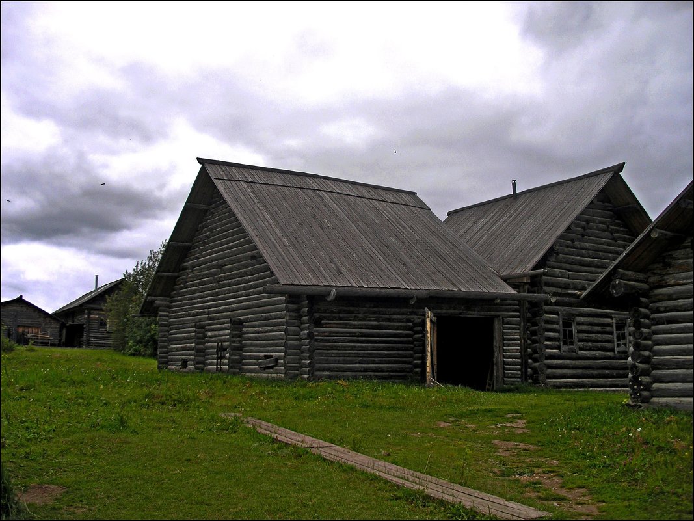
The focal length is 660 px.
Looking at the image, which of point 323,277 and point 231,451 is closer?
point 231,451

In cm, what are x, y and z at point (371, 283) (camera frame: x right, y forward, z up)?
(77, 2120, -75)

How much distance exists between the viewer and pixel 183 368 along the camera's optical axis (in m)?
27.0

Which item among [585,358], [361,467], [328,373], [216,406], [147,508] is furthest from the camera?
[585,358]

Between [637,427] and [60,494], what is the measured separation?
29.3 ft

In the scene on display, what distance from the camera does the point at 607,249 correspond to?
85.4 feet

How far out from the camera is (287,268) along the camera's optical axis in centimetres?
2028

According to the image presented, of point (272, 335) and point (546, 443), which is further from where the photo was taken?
point (272, 335)

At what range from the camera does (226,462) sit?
10.5 meters

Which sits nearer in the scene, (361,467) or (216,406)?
(361,467)

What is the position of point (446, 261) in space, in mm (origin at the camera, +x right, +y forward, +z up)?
(3760, 24969, -49)

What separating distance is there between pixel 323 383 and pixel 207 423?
19.6 feet

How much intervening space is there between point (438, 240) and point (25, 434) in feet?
60.0

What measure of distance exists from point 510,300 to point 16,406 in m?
16.5

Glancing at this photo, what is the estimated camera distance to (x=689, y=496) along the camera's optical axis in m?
7.17

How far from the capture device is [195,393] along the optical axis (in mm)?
17297

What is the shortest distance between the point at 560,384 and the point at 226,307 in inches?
486

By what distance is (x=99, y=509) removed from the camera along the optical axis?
8.34 meters

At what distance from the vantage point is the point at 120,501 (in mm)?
8609

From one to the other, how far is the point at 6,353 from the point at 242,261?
54.2ft

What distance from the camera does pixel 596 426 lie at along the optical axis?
39.3 ft

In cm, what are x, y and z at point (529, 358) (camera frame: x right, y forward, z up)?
(663, 2398, -354)

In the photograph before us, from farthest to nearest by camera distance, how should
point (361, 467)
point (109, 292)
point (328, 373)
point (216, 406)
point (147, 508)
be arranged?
1. point (109, 292)
2. point (328, 373)
3. point (216, 406)
4. point (361, 467)
5. point (147, 508)
